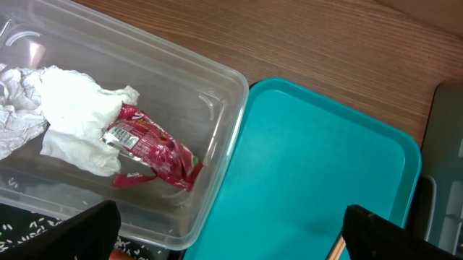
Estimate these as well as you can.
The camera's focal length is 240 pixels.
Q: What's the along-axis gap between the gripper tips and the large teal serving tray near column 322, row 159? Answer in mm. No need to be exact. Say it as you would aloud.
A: two hundred thirty-one millimetres
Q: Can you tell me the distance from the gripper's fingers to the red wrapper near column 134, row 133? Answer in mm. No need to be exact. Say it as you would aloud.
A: one hundred eighty-eight millimetres
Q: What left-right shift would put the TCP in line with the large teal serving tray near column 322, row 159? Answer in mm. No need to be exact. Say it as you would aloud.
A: one hundred thirty-seven millimetres to the right
